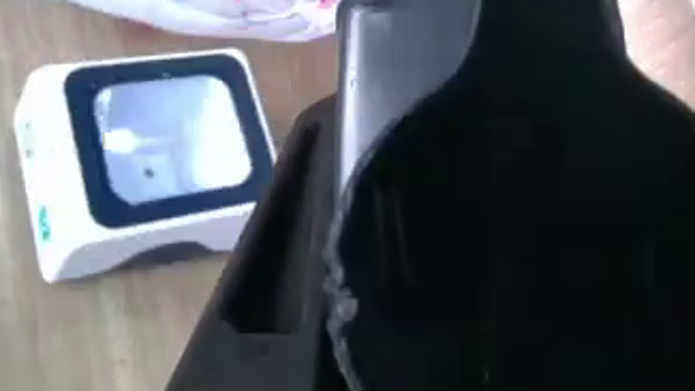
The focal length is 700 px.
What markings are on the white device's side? Small green markings
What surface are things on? A light brown, wood-like surface
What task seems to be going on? A gripper seems to be working near a white scanner-like device, perhaps to scan an item.
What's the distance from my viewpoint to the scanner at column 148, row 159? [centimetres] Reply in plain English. Close to 34.2 centimeters.
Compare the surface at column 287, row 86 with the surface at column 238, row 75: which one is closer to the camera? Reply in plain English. Closer: the surface at column 238, row 75
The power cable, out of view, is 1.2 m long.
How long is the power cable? 1.2 m
